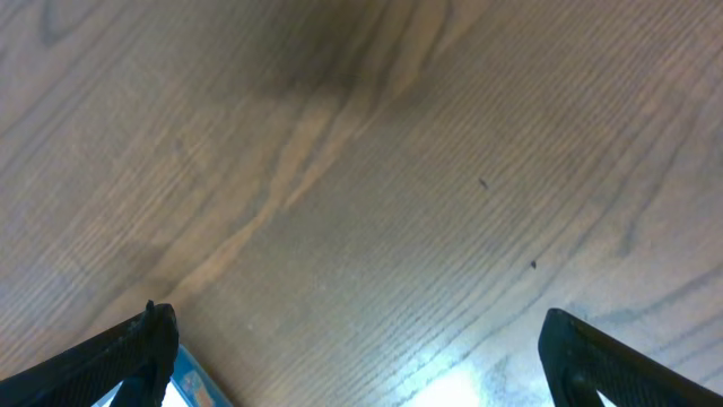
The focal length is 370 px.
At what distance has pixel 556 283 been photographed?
240 mm

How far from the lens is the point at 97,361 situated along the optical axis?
0.067 meters

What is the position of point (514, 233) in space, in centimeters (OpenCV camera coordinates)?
(10.4, 2.1, 24.4)

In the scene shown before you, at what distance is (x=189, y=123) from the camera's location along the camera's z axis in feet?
0.946

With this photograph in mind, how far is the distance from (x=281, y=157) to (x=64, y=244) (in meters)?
0.213

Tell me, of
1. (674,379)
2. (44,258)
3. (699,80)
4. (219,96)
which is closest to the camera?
(674,379)

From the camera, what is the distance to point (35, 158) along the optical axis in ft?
1.043

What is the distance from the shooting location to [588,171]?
0.768 feet

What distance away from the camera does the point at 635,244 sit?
23.0cm

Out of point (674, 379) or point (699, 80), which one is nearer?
point (674, 379)

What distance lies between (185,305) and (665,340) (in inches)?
13.33

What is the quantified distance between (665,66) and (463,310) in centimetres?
19.9

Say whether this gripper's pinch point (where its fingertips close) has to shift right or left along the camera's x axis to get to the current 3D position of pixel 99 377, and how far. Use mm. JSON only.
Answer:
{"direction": "left", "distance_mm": 48}

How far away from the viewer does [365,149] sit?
261 millimetres

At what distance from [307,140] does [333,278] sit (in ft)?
0.337

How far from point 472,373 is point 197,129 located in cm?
27.3

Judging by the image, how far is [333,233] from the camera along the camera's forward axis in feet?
0.878

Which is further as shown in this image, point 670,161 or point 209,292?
point 209,292

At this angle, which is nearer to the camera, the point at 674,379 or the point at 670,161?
the point at 674,379

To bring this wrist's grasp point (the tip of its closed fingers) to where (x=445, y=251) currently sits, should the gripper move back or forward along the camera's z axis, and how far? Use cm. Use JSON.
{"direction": "forward", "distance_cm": 15.8}

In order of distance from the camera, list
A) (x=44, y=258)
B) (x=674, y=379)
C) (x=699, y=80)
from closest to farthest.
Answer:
(x=674, y=379) → (x=699, y=80) → (x=44, y=258)

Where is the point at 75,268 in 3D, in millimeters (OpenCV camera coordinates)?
(-244, 57, 313)

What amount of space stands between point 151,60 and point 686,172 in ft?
1.271

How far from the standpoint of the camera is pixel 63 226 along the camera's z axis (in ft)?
1.030

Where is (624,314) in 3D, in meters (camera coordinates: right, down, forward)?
(0.171, 0.072, 0.233)

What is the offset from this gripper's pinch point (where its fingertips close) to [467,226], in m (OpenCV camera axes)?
(0.074, -0.018, 0.155)

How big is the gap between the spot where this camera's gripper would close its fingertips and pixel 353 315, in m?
0.178
